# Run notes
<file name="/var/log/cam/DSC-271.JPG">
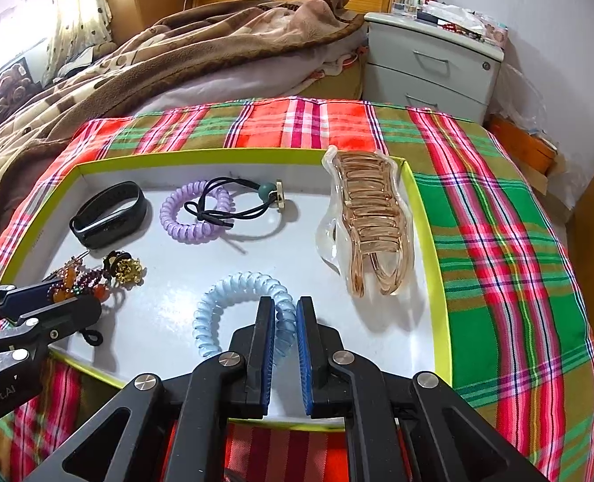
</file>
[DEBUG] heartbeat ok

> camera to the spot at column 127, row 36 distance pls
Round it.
1.29 m
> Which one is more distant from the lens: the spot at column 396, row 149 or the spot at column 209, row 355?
The spot at column 396, row 149
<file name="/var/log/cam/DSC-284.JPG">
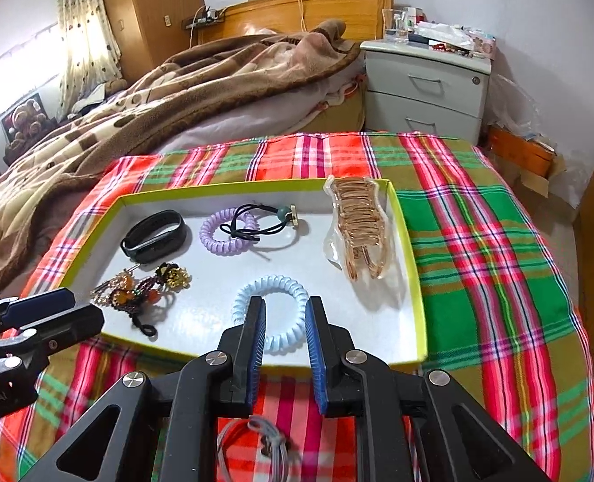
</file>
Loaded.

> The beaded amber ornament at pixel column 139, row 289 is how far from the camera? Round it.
0.17 m
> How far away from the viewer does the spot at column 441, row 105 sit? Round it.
0.64 m
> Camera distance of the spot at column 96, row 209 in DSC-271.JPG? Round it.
0.17 m
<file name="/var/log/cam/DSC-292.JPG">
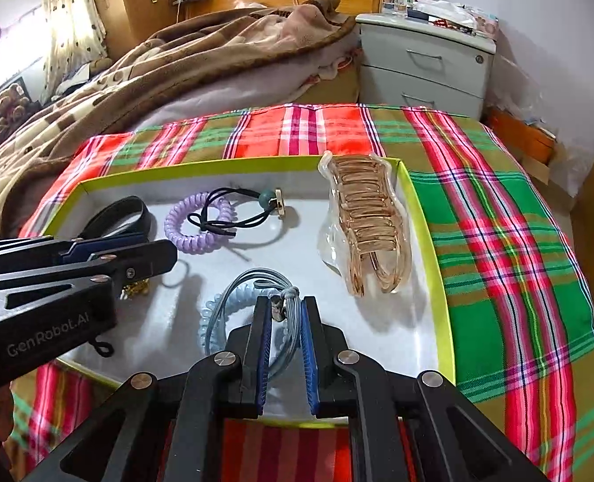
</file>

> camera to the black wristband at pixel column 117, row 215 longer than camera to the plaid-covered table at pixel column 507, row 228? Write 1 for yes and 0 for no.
1
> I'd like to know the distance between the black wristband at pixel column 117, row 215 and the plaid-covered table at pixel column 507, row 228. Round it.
0.31 m
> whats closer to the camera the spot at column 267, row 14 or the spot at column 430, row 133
The spot at column 430, row 133
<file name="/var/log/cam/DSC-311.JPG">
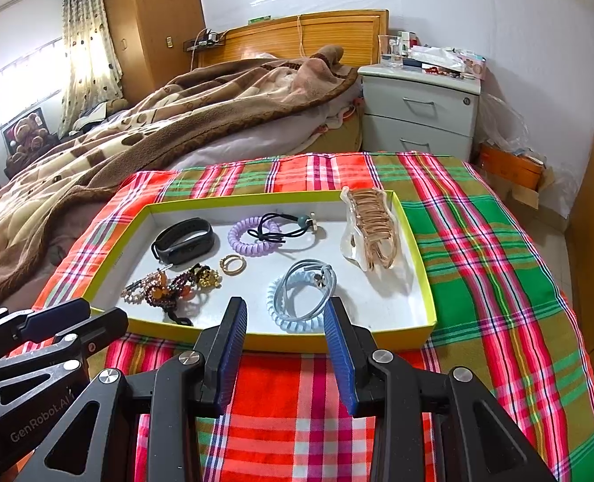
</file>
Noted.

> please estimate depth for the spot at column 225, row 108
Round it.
0.61 m
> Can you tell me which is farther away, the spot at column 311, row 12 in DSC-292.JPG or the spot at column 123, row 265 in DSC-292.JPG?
The spot at column 311, row 12 in DSC-292.JPG
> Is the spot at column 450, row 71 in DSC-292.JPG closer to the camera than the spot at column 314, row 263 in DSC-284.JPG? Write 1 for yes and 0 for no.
0
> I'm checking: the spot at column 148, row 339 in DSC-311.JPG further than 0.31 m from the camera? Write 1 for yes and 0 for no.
0
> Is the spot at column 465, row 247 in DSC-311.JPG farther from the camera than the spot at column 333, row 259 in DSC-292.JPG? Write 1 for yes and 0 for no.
1
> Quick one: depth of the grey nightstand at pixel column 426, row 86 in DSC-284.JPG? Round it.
0.63 m
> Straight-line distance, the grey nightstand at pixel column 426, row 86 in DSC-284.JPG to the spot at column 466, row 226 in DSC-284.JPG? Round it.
0.64 m
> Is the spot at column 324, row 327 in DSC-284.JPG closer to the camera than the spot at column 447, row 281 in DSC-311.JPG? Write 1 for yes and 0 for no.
1
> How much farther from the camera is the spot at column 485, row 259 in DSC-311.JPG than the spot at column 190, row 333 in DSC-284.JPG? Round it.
0.04 m
